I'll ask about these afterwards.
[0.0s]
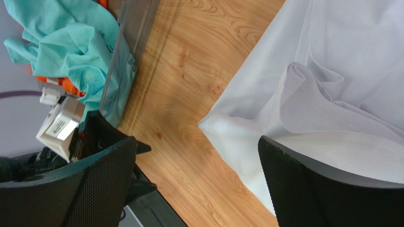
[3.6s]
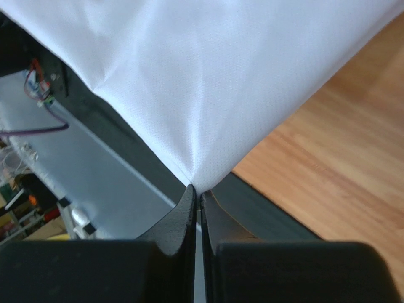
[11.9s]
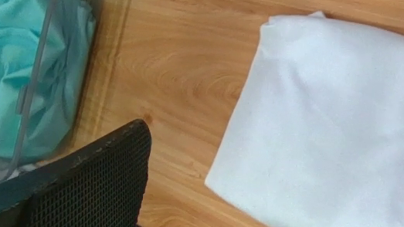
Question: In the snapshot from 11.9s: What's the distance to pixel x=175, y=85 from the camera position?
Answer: Pixel x=175, y=85 sits about 56.7 centimeters away.

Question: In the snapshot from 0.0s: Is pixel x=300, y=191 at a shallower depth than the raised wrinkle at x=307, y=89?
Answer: yes

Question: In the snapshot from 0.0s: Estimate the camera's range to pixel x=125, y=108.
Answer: Somewhere near 49.4 centimeters.

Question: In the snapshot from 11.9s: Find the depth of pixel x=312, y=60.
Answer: 42.5 centimeters, roughly.

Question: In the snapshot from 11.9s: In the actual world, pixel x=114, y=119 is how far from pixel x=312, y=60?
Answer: approx 29.1 centimeters

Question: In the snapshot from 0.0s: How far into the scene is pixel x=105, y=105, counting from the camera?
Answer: Somewhere near 43.2 centimeters.

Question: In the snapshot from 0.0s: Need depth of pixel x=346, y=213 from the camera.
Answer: Its depth is about 6.1 centimeters.

